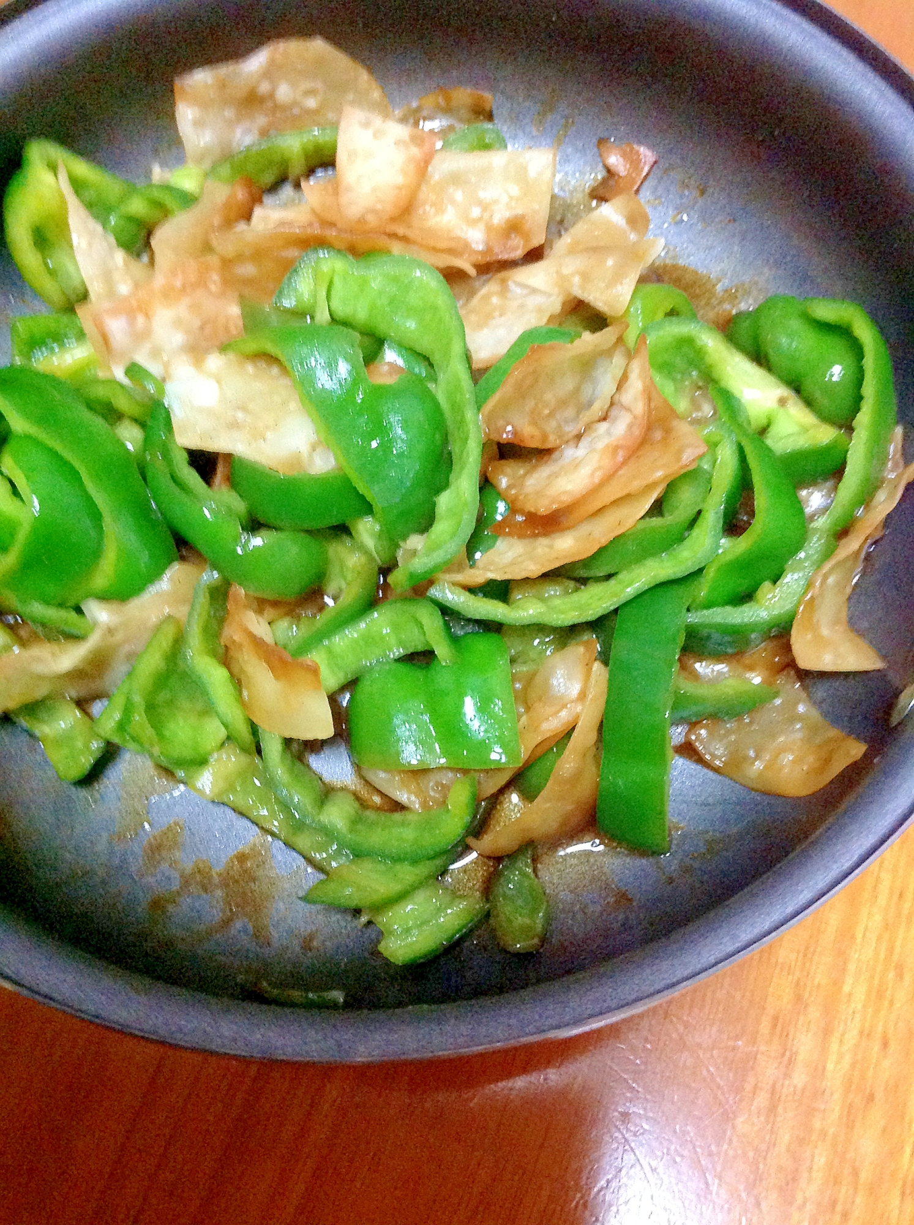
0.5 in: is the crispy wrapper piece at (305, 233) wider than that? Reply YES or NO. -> YES
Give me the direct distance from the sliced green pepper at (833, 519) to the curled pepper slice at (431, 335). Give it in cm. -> Approximately 10.7 cm.
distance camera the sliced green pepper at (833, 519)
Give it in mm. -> Its depth is about 255 mm.
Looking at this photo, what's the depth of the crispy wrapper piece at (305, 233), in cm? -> Somewhere near 25.9 cm.
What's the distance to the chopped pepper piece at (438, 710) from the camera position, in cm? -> It's about 24.3 cm away.
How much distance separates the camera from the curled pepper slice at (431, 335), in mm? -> The depth is 250 mm.
